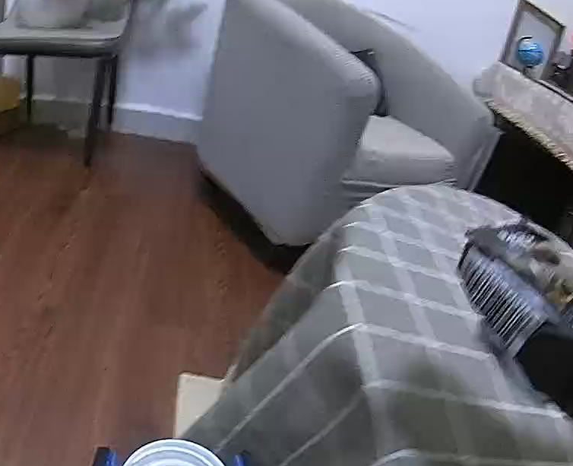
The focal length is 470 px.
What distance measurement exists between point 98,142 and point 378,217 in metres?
1.42

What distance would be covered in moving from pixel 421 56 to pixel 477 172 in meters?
0.45

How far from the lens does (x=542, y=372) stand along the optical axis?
0.11 m

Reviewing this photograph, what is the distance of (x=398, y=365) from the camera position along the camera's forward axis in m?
0.19

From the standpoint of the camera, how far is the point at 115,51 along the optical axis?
1.10 m

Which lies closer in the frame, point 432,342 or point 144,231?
point 432,342

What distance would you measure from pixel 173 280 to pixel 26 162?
0.70 metres

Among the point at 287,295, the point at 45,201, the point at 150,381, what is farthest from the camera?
the point at 45,201

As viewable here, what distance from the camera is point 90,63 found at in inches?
58.50

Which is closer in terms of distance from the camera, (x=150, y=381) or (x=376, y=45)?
(x=150, y=381)

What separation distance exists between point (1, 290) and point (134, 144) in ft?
2.83

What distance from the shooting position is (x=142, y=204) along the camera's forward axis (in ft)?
4.04

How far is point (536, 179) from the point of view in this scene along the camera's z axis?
5.204 feet

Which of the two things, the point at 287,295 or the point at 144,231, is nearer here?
the point at 287,295

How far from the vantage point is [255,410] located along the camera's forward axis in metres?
0.23

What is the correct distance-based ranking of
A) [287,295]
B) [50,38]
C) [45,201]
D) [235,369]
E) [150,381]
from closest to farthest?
[287,295] → [235,369] → [150,381] → [50,38] → [45,201]

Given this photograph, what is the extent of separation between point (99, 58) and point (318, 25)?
2.194ft

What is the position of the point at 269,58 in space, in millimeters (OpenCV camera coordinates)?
(-20, -392, 1000)

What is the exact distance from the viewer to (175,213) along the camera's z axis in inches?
48.92

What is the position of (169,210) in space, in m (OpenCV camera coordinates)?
(-0.315, -0.064, 1.247)

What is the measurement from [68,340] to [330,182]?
0.62m

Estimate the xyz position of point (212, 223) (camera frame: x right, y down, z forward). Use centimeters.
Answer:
(-19.8, -2.5, 125.4)

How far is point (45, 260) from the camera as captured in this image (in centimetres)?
93.2
